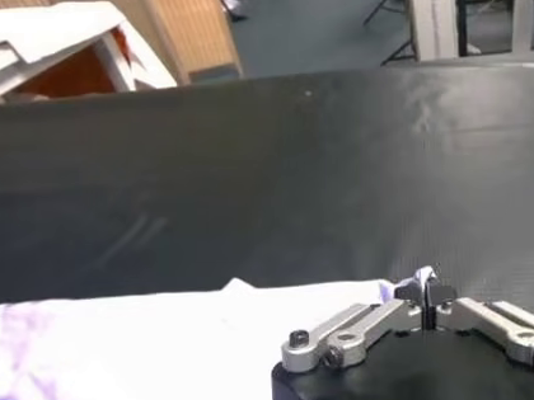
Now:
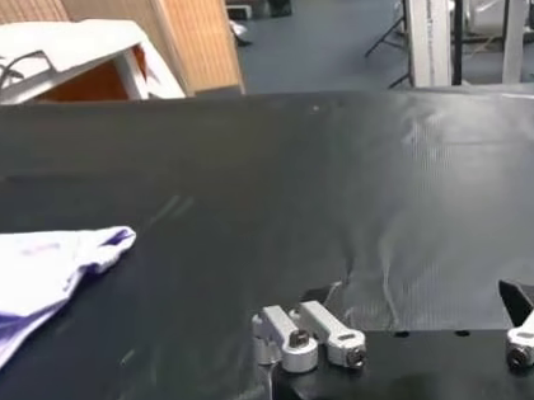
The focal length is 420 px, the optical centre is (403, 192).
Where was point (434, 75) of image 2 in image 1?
[439, 45]
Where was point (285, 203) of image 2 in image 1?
[274, 217]
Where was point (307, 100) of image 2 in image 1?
[298, 84]
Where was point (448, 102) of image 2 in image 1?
[460, 77]
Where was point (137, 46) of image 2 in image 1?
[117, 29]
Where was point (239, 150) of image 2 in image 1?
[221, 150]
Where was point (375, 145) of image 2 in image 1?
[379, 136]
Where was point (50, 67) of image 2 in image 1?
[18, 59]
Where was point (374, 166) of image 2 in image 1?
[379, 164]
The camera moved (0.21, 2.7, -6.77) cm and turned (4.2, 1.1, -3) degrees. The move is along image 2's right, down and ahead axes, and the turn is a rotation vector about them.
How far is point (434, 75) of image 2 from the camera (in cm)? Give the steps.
In image 1: (439, 45)
Lens distortion: small
With the camera's turn undone = (439, 45) rotated by (-4.2, -1.1, 3) degrees = (437, 81)
Parallax in y = 81 - 75 = 6 px, too small to triangulate
Depth by eye ≈ 128.0 cm
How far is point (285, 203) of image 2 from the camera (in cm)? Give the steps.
In image 1: (274, 217)
Lens distortion: small
With the camera's turn undone = (274, 217) rotated by (-4.2, -1.1, 3) degrees = (262, 241)
Parallax in y = 241 - 203 = 38 px
Pixels from centre = 241 - 192 = 49 px
Depth = (focal length * move down - pixels from centre * move ahead) / parallax = (420 * 2.7 - 49 * (-6.77)) / 38 = (1134 - (-331.73)) / 38 = 1465.73 / 38 = 38.6 cm
